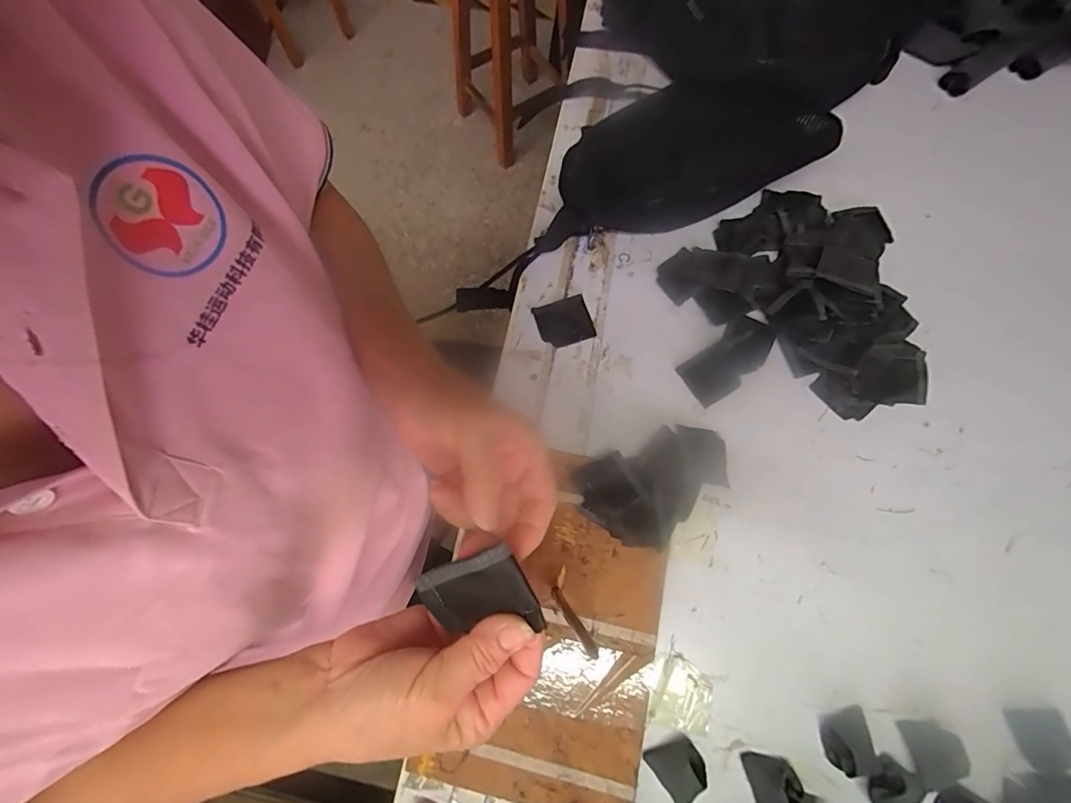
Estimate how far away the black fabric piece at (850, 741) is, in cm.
36.3
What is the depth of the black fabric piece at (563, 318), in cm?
47.5
